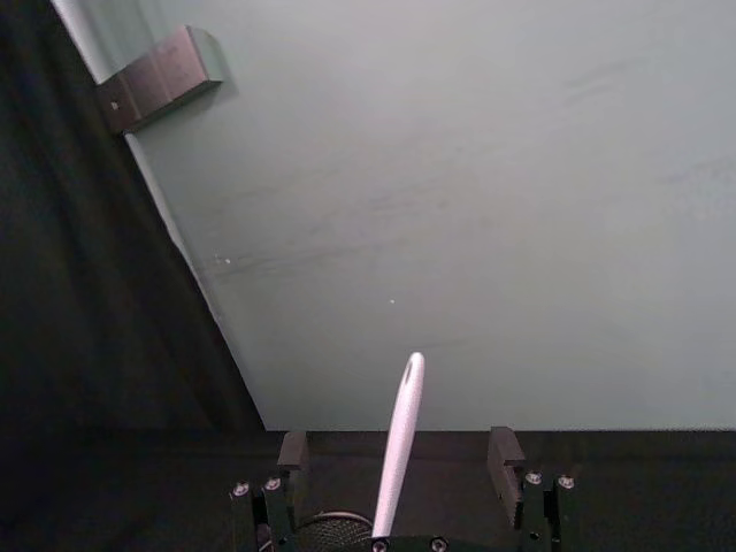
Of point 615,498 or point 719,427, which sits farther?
point 719,427

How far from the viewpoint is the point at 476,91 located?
608 mm

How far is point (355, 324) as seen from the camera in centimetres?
82.7

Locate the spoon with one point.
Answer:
(403, 435)

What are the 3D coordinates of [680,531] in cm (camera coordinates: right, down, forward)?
(19.5, 15.9, 28.0)

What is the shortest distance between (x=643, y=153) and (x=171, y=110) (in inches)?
29.83

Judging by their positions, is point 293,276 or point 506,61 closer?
point 506,61

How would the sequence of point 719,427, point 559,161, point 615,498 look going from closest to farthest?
point 615,498, point 559,161, point 719,427

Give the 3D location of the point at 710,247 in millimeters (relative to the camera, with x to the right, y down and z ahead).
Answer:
(430, -37, 563)

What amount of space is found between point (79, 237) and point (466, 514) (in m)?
0.821

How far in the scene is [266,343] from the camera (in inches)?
36.91

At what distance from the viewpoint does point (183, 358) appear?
0.935 metres

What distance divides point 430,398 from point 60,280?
705 millimetres

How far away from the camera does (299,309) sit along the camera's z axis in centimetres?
86.9

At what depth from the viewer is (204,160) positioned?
835 mm

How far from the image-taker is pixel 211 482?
1.642ft

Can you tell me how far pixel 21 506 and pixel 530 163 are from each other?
82.3 cm

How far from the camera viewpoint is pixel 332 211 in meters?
0.763
